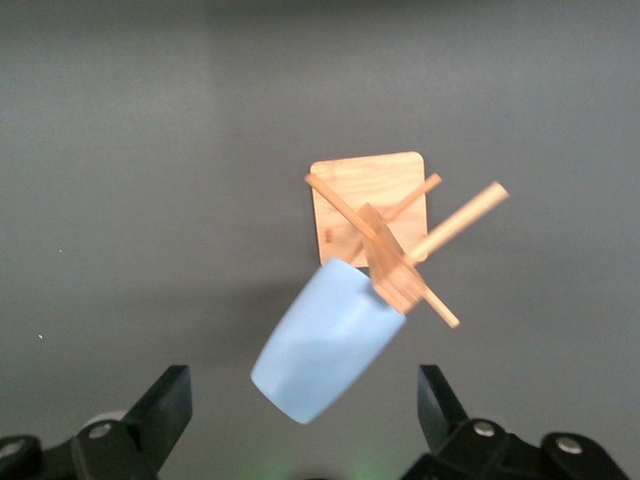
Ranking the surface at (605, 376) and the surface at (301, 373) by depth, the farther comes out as the surface at (605, 376).
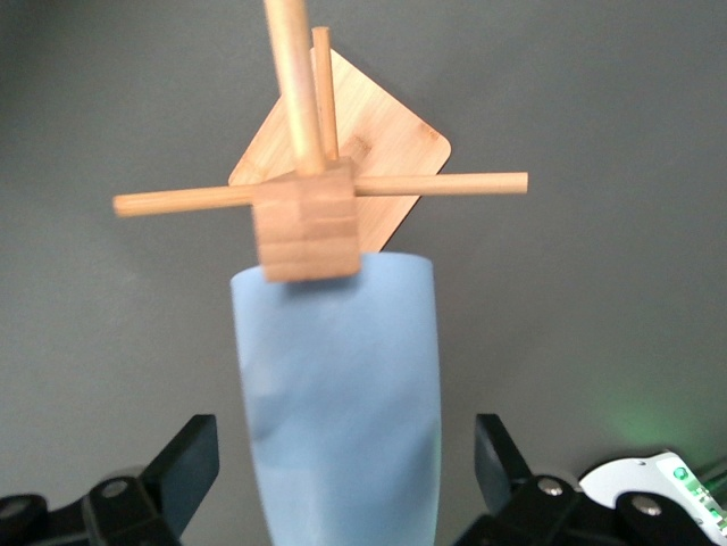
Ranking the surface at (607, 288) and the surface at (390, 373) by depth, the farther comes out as the surface at (607, 288).
